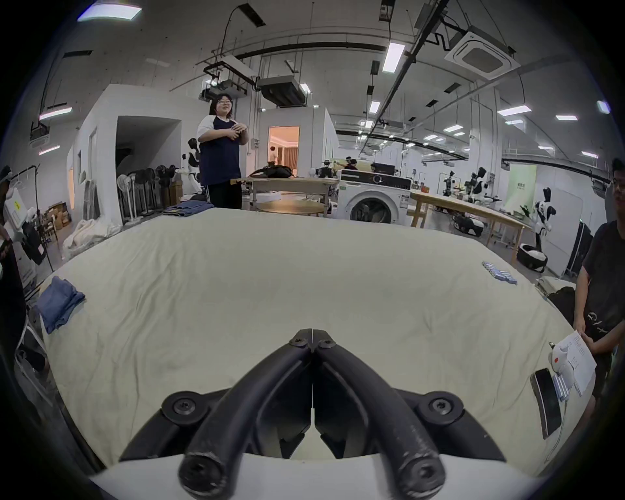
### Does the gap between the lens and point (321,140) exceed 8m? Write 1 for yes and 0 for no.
0

